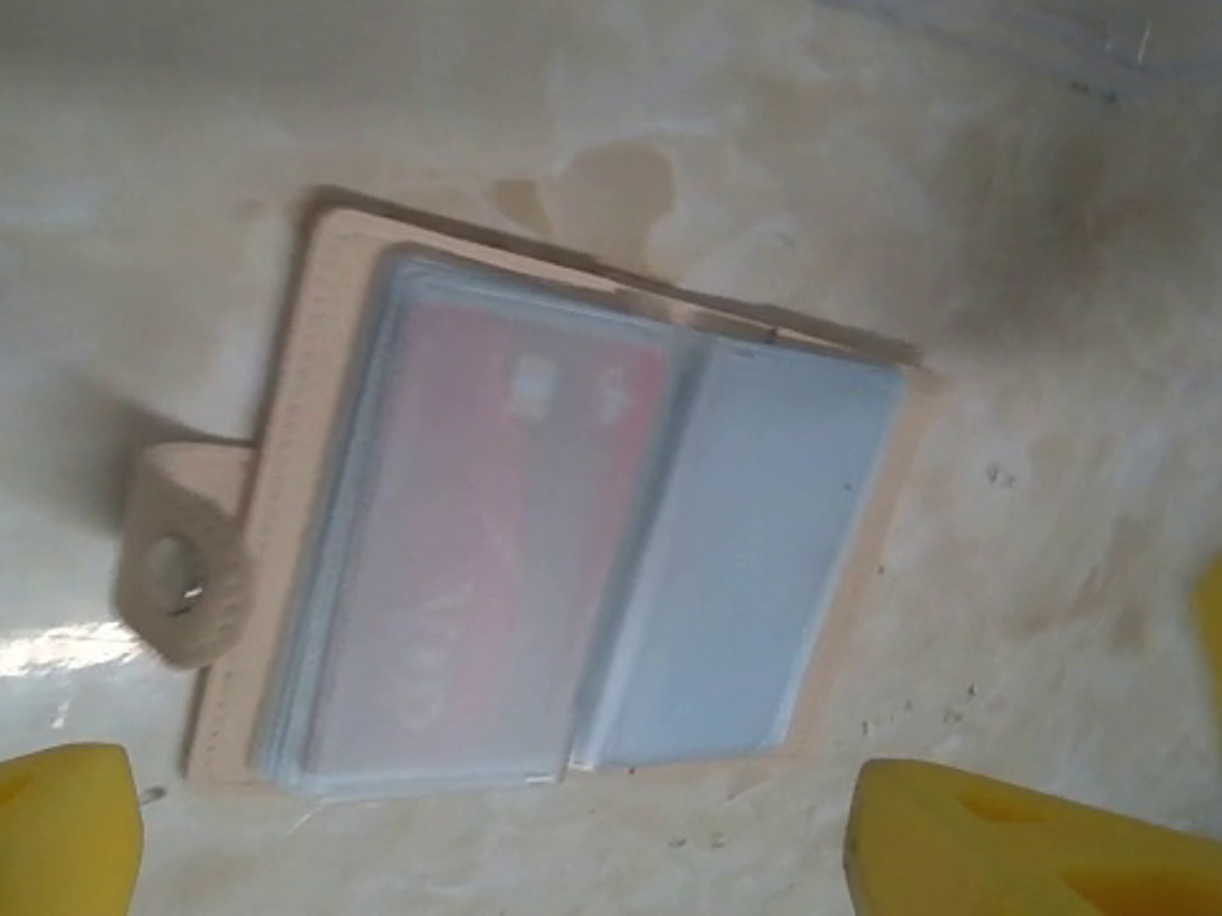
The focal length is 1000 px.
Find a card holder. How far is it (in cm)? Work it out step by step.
Location: (428, 593)
Endpoints: (437, 789), (578, 258)
Apparent size = √((578 − 437)² + (789 − 258)²) = 549 px
True size ≈ 10.5 cm
Distance = focal length × true size / apparent size = 1000 × 10.5 / 549 = 19.1 cm
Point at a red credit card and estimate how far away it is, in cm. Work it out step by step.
Location: (517, 418)
Endpoints: (443, 772), (541, 306)
Apparent size = √((541 − 443)² + (772 − 306)²) = 476 px
True size ≈ 9.1 cm
Distance = focal length × true size / apparent size = 1000 × 9.1 / 476 = 19.1 cm
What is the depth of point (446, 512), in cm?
17.5
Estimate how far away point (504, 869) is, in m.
0.220
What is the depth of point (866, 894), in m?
0.090
